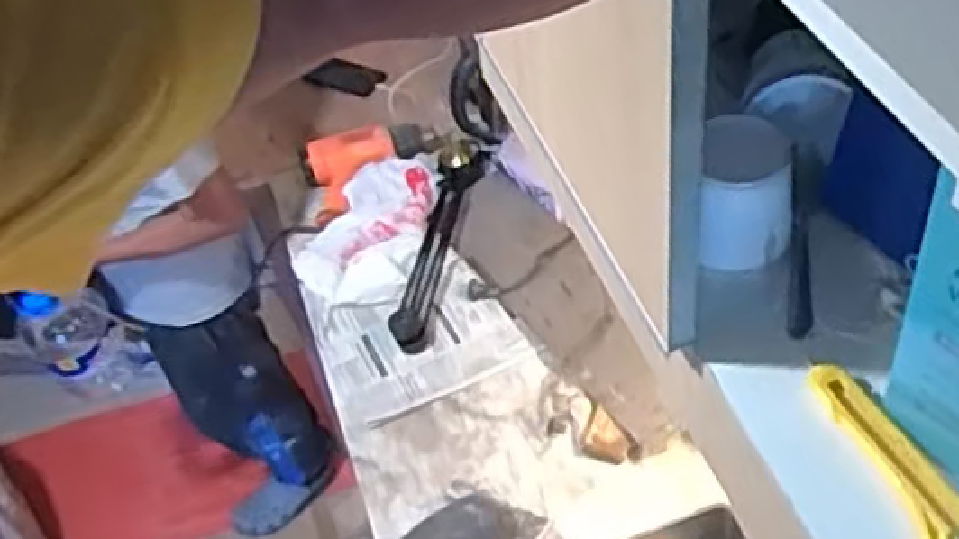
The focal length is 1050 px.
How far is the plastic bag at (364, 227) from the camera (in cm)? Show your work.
Edge pixels: (431, 164), (315, 296)
Real size ≈ 29.2 cm
Apparent size = √((431 - 315)² + (296 - 164)²) = 176 px
Depth = focal length · real size / apparent size = 1050 · 29.2 / 176 = 174.2 cm
